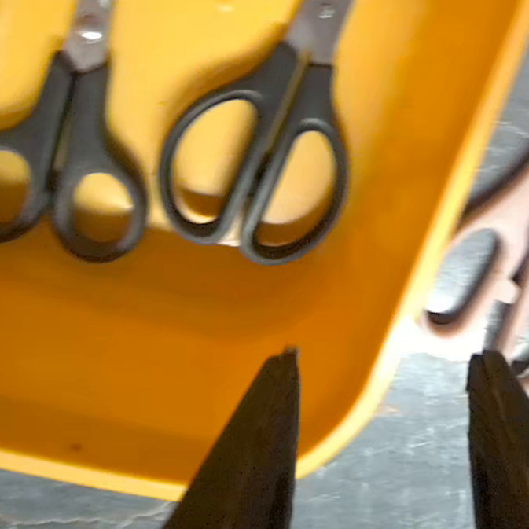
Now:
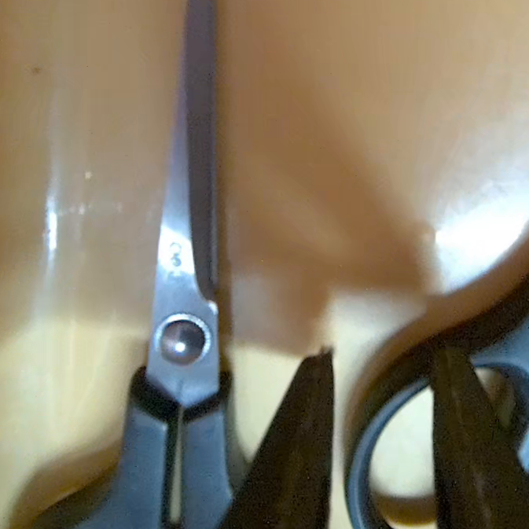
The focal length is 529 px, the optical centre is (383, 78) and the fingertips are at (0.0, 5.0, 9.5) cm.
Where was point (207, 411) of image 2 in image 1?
[96, 72]
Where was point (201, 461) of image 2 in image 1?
[86, 105]
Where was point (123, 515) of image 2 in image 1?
[34, 132]
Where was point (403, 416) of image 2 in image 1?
[199, 126]
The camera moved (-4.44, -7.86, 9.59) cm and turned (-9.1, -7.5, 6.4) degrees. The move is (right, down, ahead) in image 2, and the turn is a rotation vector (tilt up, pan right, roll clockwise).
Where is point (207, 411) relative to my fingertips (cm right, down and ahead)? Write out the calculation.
In image 1: (96, 72)
Lens distortion: small
With the camera's turn undone = (96, 72) rotated by (9.1, 7.5, -6.4) degrees = (174, 17)
Parallax in y = 17 - 411 = -394 px
Pixels from centre = 17 - 78 = -61 px
Depth = (focal length × move down - pixels from centre × move ahead) / parallax = (529 × (-7.86) - (-61) × 9.59) / (-394) = (-4157.94 - (-584.99)) / (-394) = -3572.95 / (-394) = 9.1 cm
Right of the camera ≈ -3.0 cm
Down from the camera ≈ 5.4 cm
Offset = (right, down, depth) - fingertips = (-3.0, 5.4, 9.1) - (0.0, 5.0, 9.5) = (-3.0, 0.4, -0.4) cm
Would closing now pinch that exact spot? maybe
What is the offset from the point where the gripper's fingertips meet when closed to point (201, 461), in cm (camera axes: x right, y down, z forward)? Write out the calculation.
In image 1: (86, 105)
Lens distortion: small
With the camera's turn undone = (86, 105) rotated by (9.1, 7.5, -6.4) degrees = (171, 49)
Parallax in y = 49 - 461 = -412 px
Pixels from centre = 49 - 78 = -29 px
Depth = (focal length × move down - pixels from centre × move ahead) / parallax = (529 × (-7.86) - (-29) × 9.59) / (-412) = (-4157.94 - (-278.11)) / (-412) = -3879.83 / (-412) = 9.4 cm
Right of the camera ≈ -3.2 cm
Down from the camera ≈ 6.4 cm
Offset = (right, down, depth) - fingertips = (-3.2, 6.4, 9.4) - (0.0, 5.0, 9.5) = (-3.2, 1.4, -0.1) cm
Would closing now pinch that exact spot? maybe
